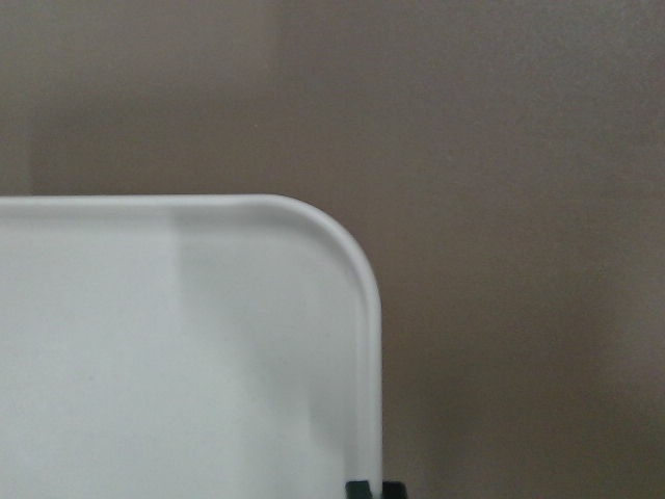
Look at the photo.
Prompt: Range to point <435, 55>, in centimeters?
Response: ~20.1 centimeters.

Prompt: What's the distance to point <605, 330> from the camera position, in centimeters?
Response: ~19.6 centimeters.

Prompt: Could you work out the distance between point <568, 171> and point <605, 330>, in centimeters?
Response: ~6.7 centimeters.

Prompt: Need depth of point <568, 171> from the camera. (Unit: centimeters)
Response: ~19.2 centimeters.

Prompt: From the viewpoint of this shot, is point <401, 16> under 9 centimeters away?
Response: Nope.

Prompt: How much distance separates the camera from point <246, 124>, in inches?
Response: ~9.2 inches.

